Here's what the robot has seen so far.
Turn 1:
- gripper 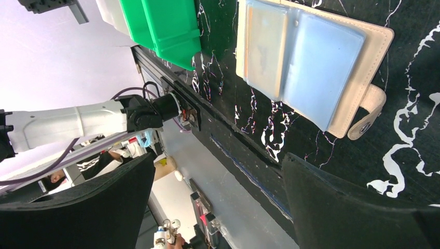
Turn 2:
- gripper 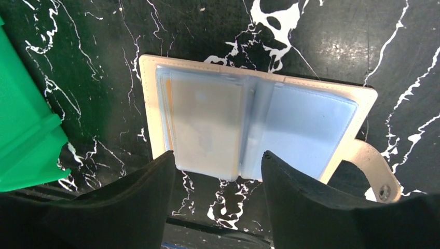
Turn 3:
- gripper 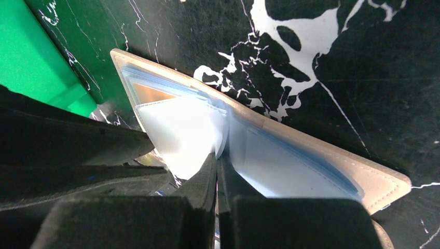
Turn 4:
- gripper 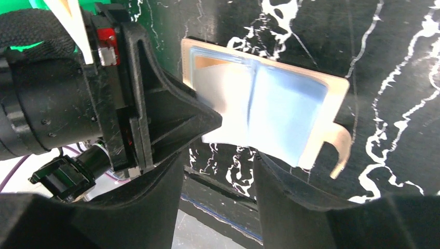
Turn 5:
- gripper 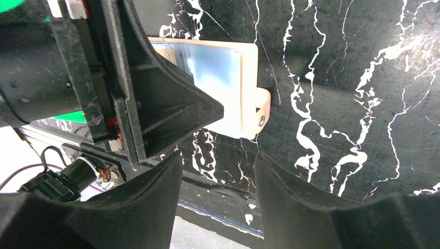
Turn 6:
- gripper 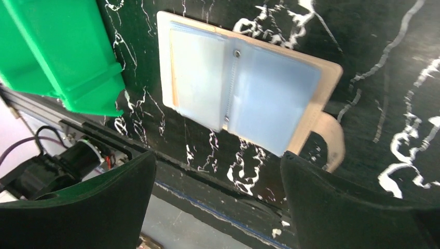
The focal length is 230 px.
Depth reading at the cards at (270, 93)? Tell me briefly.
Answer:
The scene depth at the cards at (270, 93) is 0.187 m.
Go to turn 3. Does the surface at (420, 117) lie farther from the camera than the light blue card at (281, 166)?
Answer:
No
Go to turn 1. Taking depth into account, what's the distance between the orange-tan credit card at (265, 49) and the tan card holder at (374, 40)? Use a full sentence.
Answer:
A straight line from the orange-tan credit card at (265, 49) to the tan card holder at (374, 40) would be 0.105 m long.
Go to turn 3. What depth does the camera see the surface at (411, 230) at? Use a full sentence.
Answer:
The surface at (411, 230) has a depth from the camera of 0.100 m.
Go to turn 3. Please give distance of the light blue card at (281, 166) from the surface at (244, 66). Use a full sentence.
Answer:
The distance separating the light blue card at (281, 166) and the surface at (244, 66) is roughly 0.052 m.
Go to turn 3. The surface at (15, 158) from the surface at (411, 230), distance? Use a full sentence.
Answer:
The segment joining the surface at (15, 158) and the surface at (411, 230) has a length of 0.189 m.
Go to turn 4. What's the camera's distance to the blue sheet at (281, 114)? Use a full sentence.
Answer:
The image puts the blue sheet at (281, 114) at a depth of 0.209 m.
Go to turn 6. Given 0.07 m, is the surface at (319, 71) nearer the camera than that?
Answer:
No
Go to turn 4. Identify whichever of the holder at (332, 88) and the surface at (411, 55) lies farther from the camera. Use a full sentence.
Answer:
As for the holder at (332, 88) and the surface at (411, 55), the farther away is the holder at (332, 88).
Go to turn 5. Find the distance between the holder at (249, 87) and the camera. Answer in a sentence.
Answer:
The distance between the camera and the holder at (249, 87) comes out to 0.216 m.
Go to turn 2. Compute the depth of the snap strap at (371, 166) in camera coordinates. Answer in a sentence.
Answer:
The distance between the camera and the snap strap at (371, 166) comes out to 0.157 m.
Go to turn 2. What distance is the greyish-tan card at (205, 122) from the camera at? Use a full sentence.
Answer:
The estimated depth of the greyish-tan card at (205, 122) from the camera is 0.174 m.
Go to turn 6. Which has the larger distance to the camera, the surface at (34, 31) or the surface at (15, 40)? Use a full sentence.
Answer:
Comparing the surface at (15, 40) and the surface at (34, 31), the more distant object is the surface at (15, 40).
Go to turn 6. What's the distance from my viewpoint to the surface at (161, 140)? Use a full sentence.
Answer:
From the lens, the surface at (161, 140) is about 0.326 m away.
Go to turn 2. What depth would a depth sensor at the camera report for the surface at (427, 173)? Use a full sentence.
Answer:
The surface at (427, 173) has a depth from the camera of 0.170 m.
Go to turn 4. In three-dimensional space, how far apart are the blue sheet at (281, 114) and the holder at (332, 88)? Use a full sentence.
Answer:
The segment joining the blue sheet at (281, 114) and the holder at (332, 88) has a length of 0.049 m.
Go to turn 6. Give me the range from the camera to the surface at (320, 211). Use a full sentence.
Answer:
From the lens, the surface at (320, 211) is about 0.090 m away.
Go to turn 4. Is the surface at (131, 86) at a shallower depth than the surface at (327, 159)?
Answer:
Yes
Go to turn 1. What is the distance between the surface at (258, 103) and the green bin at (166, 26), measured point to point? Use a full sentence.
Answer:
A string stretched from the surface at (258, 103) to the green bin at (166, 26) would measure 0.168 m.
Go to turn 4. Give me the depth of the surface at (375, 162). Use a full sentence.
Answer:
Looking through the camera, the surface at (375, 162) is about 0.196 m away.
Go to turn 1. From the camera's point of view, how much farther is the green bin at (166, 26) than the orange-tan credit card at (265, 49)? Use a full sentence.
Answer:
Measured from the camera, the green bin at (166, 26) sits behind the orange-tan credit card at (265, 49) by 0.076 m.
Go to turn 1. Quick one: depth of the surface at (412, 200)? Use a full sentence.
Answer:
The range from the camera to the surface at (412, 200) is 0.188 m.
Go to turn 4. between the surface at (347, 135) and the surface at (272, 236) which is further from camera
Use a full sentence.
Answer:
Between the surface at (347, 135) and the surface at (272, 236), the one lying at greater depth is the surface at (347, 135).
